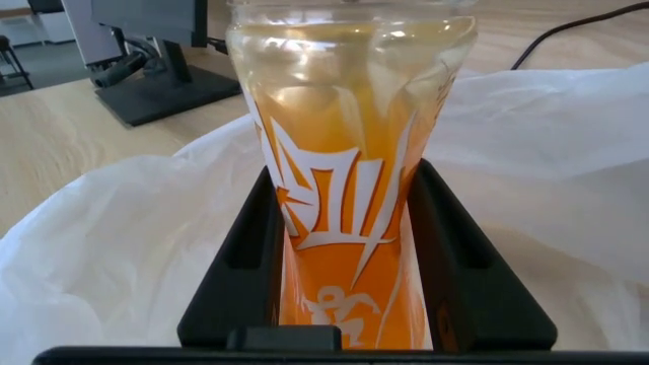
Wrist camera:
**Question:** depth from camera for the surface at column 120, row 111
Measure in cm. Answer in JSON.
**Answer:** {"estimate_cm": 46.5}

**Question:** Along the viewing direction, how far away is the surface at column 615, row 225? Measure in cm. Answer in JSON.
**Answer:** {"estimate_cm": 16.4}

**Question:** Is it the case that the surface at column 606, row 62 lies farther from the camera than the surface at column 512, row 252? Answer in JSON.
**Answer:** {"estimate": true}

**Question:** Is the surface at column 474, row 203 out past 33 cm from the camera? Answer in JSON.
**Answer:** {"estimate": false}

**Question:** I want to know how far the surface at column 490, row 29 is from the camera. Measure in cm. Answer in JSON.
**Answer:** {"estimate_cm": 35.3}

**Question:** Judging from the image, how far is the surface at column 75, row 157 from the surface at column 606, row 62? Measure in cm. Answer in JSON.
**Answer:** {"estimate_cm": 55.6}

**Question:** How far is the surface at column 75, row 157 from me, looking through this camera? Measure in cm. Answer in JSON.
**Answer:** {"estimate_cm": 38.0}

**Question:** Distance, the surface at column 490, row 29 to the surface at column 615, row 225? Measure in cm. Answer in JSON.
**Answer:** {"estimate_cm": 26.7}

